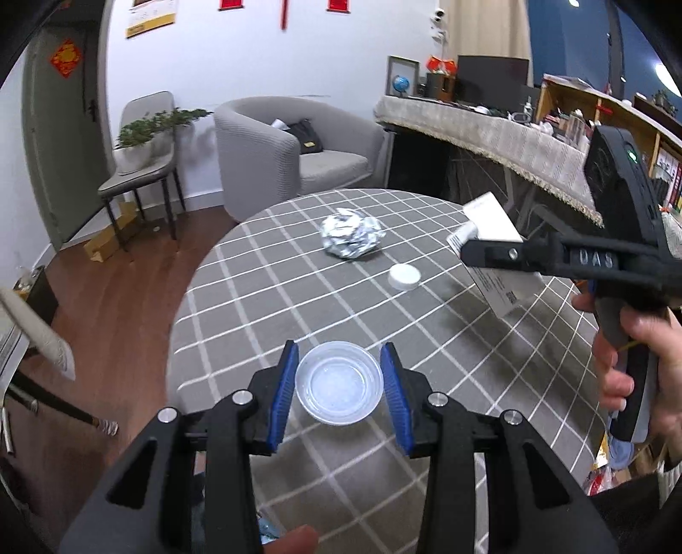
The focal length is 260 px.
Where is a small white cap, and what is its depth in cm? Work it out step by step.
Position in the image: (403, 275)
Endpoints: (388, 276), (420, 278)
Apparent size = √((420 − 388)² + (278 − 276)²) = 32 px
True size ≈ 3.1 cm
Distance = focal length × true size / apparent size = 260 × 3.1 / 32 = 25.2 cm
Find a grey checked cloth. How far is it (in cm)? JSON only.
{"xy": [268, 285], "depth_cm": 23.3}
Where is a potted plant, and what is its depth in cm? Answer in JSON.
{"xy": [133, 148], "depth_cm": 81.2}
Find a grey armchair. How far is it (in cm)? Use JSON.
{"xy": [264, 168], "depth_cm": 82.6}
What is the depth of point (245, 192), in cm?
97.7
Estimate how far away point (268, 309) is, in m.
0.212
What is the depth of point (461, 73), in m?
1.145
